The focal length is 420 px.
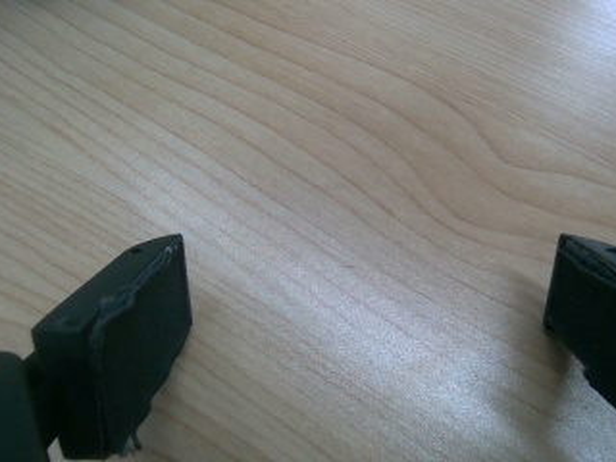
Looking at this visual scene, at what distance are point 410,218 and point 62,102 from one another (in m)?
0.118

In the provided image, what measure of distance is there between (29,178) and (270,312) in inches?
3.31

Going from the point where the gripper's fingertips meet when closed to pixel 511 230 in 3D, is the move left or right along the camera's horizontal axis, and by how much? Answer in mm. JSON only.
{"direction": "right", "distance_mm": 40}

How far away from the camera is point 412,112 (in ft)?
0.427

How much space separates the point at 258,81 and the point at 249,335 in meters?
0.084

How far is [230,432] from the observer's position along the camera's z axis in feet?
0.299

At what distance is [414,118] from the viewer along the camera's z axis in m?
0.129

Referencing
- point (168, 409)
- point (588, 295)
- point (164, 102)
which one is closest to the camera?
point (588, 295)

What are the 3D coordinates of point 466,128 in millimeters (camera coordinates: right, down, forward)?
(49, -32, 126)

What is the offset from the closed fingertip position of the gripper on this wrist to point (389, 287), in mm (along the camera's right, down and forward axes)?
(6, 8, -8)

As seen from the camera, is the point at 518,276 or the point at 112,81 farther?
the point at 112,81

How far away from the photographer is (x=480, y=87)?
0.134 metres

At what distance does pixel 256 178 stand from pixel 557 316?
0.275 ft

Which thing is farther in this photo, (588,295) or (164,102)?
(164,102)

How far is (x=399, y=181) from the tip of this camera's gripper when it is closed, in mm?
24

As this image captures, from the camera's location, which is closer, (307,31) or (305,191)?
(305,191)

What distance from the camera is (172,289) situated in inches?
3.21

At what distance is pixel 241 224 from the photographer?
0.377ft

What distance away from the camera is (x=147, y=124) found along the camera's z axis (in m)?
0.134

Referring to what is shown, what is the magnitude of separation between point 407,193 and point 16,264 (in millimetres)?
106

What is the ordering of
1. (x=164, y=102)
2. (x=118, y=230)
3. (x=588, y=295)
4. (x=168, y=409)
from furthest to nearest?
(x=164, y=102) → (x=118, y=230) → (x=168, y=409) → (x=588, y=295)

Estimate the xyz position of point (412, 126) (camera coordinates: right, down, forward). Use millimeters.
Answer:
(33, -32, 128)

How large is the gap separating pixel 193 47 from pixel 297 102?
0.153ft

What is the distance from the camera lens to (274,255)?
11.0 cm

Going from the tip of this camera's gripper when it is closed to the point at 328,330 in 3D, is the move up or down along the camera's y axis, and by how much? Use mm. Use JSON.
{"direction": "down", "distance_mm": 17}

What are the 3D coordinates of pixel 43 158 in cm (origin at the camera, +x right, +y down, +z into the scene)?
(-7.9, -2.2, 13.0)

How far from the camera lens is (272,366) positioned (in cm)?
9.7
